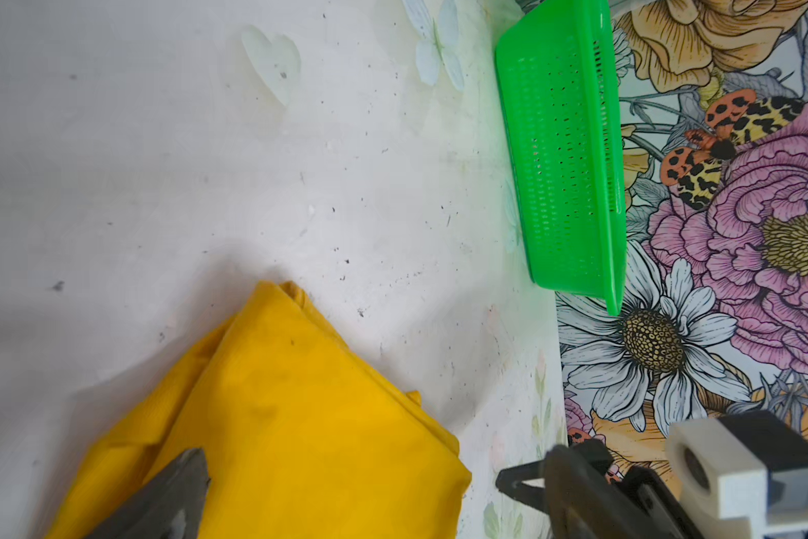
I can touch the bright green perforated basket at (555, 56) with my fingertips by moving 18.4cm to the right, 11.2cm up and 33.6cm forward.
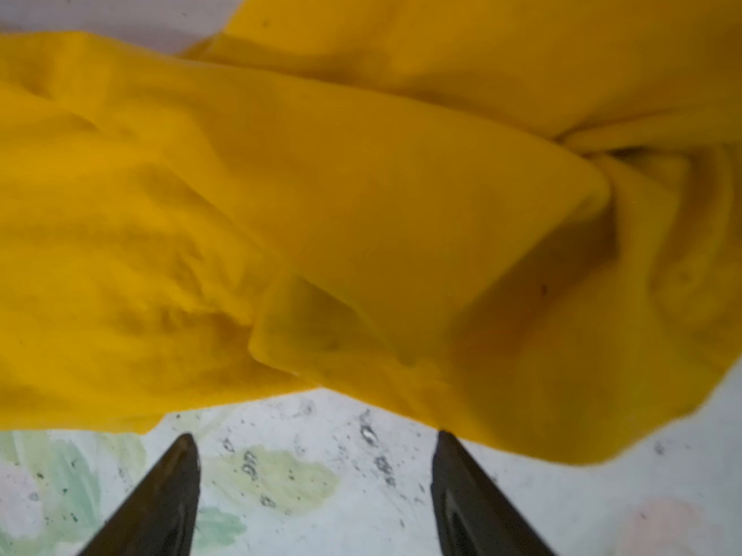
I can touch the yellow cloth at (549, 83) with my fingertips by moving 6.0cm to the right, 7.6cm up and 3.8cm forward.
